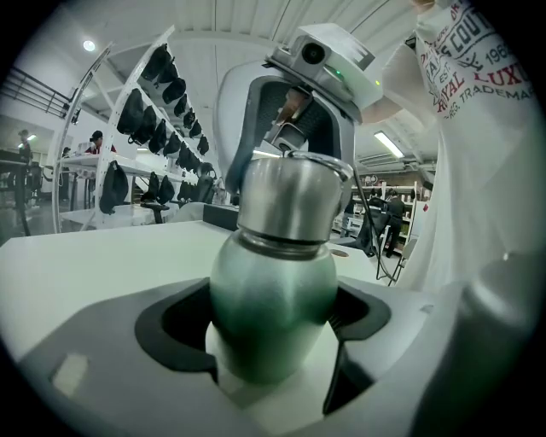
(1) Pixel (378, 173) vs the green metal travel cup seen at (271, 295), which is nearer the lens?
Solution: Of the two, pixel (378, 173) and the green metal travel cup seen at (271, 295), the one nearest the camera is the green metal travel cup seen at (271, 295).
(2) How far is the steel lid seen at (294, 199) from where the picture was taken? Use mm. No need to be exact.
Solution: The distance between the lens and the steel lid seen at (294, 199) is 57 mm.
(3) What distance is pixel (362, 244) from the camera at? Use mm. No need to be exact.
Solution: The camera sees pixel (362, 244) at a depth of 1658 mm.
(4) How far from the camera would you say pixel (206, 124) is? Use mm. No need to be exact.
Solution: The camera sees pixel (206, 124) at a depth of 2843 mm.
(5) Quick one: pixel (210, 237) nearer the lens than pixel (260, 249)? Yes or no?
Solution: no
